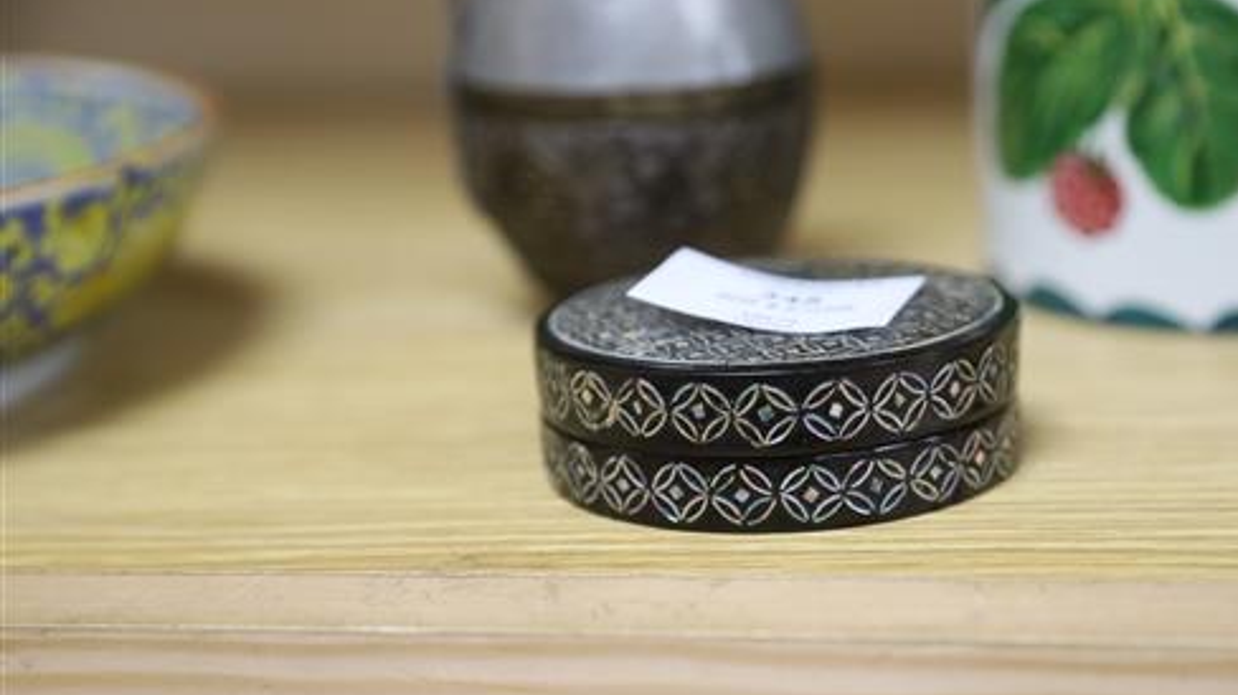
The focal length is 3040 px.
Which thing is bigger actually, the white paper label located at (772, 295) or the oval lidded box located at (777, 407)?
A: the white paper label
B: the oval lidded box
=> B
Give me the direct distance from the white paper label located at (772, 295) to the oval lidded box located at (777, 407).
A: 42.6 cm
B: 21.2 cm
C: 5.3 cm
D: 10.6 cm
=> C
